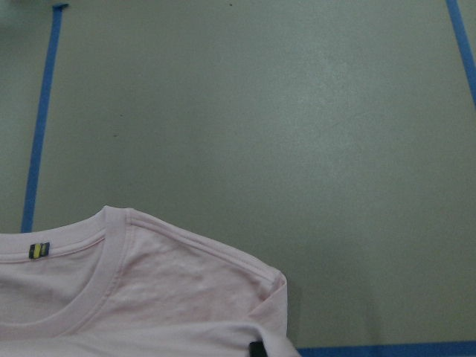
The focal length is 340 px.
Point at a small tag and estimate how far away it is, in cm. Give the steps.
Location: (40, 249)
Opposite edges: (29, 251), (48, 250)
Size in the image = √((48 - 29)² + (251 - 250)²) = 19 px
True size ≈ 1.6 cm
Distance = focal length × true size / size in the image = 340 × 1.6 / 19 = 28.6 cm
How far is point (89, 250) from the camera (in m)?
0.281
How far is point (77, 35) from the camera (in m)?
0.354
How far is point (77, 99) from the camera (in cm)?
32.9
